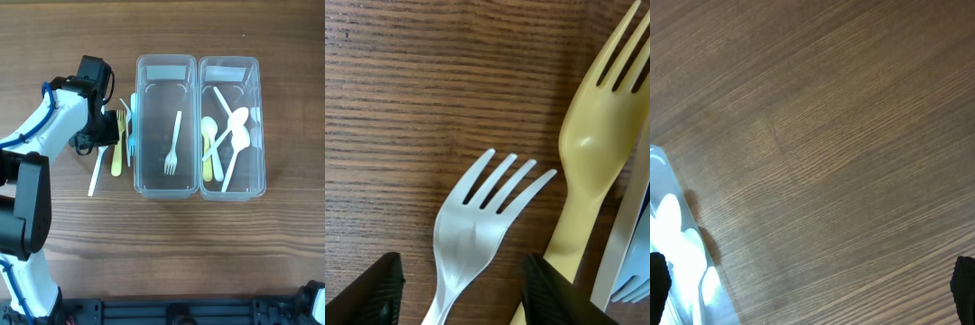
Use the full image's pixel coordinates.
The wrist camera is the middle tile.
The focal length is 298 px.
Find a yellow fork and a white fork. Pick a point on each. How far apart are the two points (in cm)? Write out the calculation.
Yellow fork: at (602, 143), depth ≈ 9.7 cm
White fork: at (478, 225), depth ≈ 11.0 cm
Gap in the image plane ≈ 5.0 cm
Depth gap = 11.0 − 9.7 = 1.3 cm
Total distance = √(gap in the image plane² + depth gap²) = √(5.0² + 1.3²) = 5.2 cm
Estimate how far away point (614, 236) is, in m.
0.112
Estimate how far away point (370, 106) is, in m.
0.097
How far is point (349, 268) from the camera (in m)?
0.119
